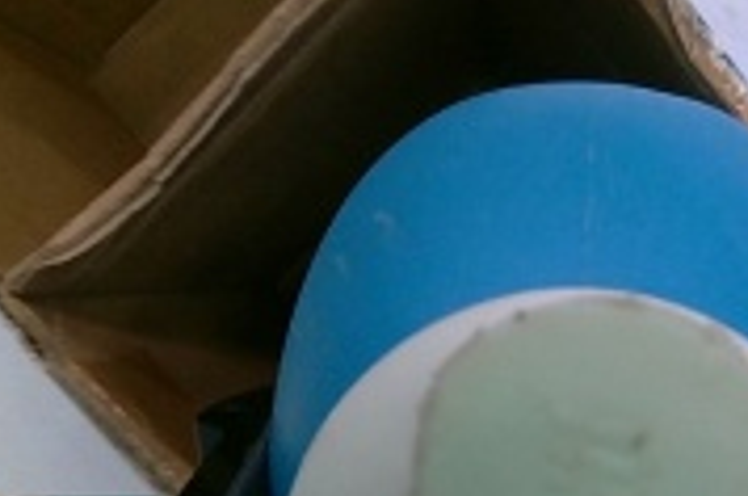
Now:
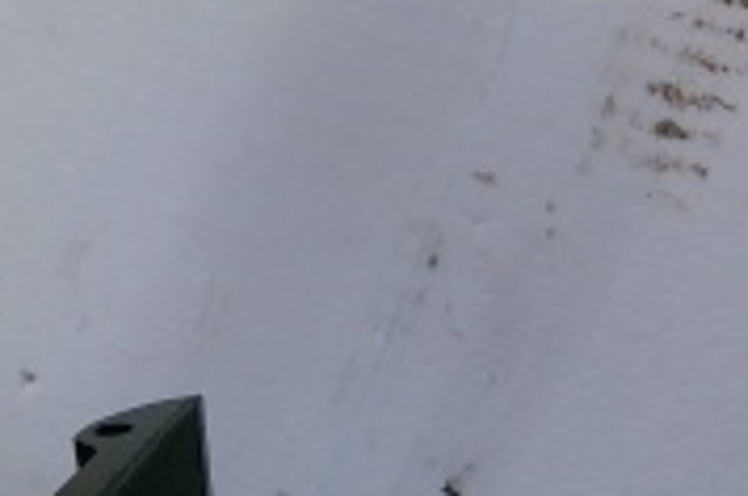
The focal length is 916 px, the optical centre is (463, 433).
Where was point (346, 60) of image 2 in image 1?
out of view
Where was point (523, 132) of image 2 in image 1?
out of view
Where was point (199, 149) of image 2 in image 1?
out of view
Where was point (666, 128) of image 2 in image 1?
out of view
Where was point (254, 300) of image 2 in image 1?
out of view
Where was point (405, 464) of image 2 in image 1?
out of view
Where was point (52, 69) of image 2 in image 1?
out of view
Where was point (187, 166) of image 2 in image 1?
out of view
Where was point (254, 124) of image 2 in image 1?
out of view
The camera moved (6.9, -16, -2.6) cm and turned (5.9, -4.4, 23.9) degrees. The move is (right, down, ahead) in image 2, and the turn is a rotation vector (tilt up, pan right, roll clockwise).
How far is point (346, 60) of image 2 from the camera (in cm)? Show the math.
Same point in image 1: out of view, so can't triangulate
Depth by eye ≈ 30.2 cm
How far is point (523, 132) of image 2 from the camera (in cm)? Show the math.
Same point in image 1: out of view, so can't triangulate
Depth by eye ≈ 29.6 cm
